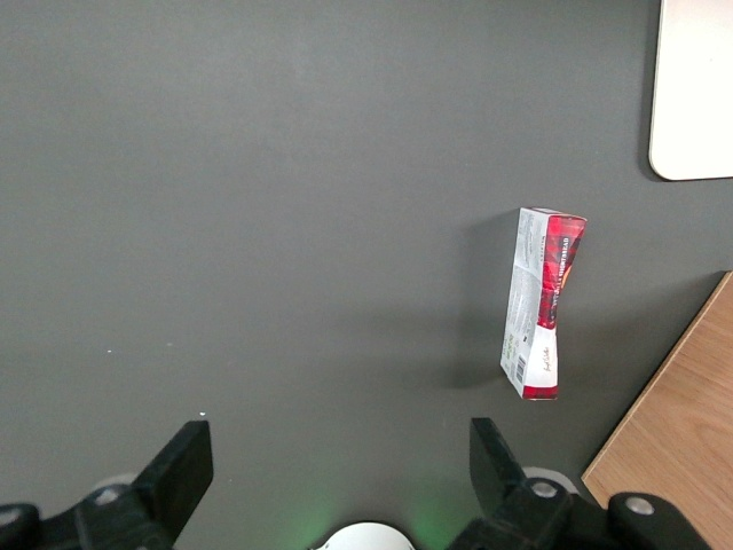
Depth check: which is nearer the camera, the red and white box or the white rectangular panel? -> the red and white box
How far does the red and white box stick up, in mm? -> 111 mm
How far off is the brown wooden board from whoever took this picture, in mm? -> 525 mm
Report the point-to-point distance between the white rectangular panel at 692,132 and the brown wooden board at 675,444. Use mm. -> 375 mm
